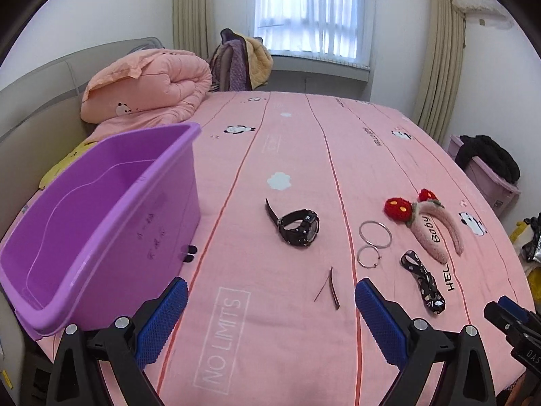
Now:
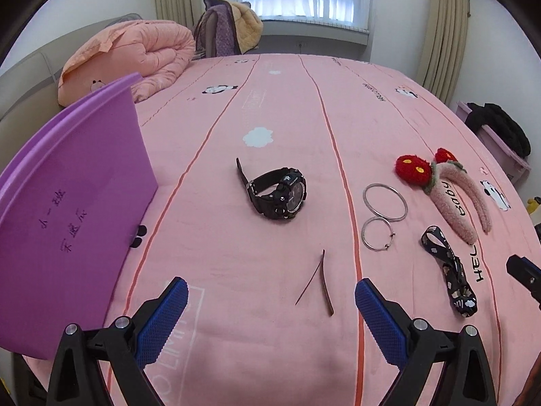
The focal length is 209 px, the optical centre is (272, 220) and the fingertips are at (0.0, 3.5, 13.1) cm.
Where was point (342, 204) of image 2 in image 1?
[344, 235]
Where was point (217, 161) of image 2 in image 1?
[249, 199]
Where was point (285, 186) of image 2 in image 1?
[306, 223]
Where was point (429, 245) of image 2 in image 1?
[407, 264]
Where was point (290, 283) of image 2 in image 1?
[309, 289]
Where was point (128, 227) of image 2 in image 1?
[180, 246]
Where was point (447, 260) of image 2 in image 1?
[421, 274]
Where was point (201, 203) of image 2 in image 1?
[240, 232]
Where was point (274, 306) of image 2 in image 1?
[299, 303]
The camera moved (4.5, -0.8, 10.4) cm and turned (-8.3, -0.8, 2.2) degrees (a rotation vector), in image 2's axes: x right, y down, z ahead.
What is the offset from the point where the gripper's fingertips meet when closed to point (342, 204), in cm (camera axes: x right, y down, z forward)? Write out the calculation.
In image 1: (344, 235)
Lens distortion: small
Corrected for the turn = (344, 235) rotated by (8.3, 0.8, -2.2) degrees = (347, 202)
Shift in x = 347 − 342 = 5 px, too small to triangulate
Depth by eye ≈ 26.9 cm
Right of the camera ≈ 9.4 cm
Down from the camera ≈ -2.2 cm
Offset = (right, down, depth) − fingertips = (9.4, -2.2, 26.9) − (0.0, 3.5, 13.1) = (9.4, -5.7, 13.8) cm
Between the fingers? no
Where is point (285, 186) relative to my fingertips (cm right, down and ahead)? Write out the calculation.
In image 1: (306, 223)
Lens distortion: small
Corrected for the turn = (306, 223) rotated by (8.3, 0.8, -2.2) degrees = (309, 191)
Shift in x = 309 − 285 = 24 px
Pixels from centre = 309 − 272 = 37 px
Depth = (focal length × move right − pixels from centre × move ahead) ÷ shift = (209 × 4.5 − 37 × 10.4) ÷ 24 = (940.5 − 384.8) ÷ 24 = 555.7 ÷ 24 = 23.2 cm
Right of the camera = (x − centre x) × depth ÷ focal length = (285 − 272) × 23.2 ÷ 209 = 1.4 cm
Down from the camera = (y − centre y) × depth ÷ focal length = (186 − 220) × 23.2 ÷ 209 = -3.8 cm
Offset = (right, down, depth) − fingertips = (1.4, -3.8, 23.2) − (0.0, 3.5, 13.1) = (1.4, -7.3, 10.1) cm
Between the fingers? no
